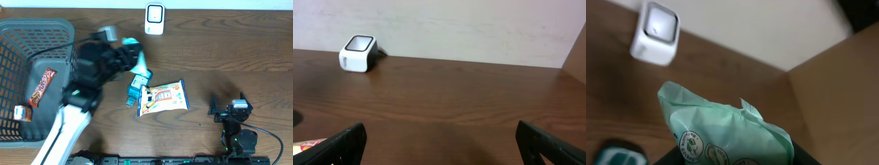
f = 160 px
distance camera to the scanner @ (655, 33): 0.376 m.
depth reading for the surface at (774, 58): 0.821 m.
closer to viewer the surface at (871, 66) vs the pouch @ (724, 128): The pouch @ (724, 128).
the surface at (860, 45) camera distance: 0.743 m.
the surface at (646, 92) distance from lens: 0.376 m.
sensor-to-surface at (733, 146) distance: 0.070 m.
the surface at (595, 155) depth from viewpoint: 0.274 m.
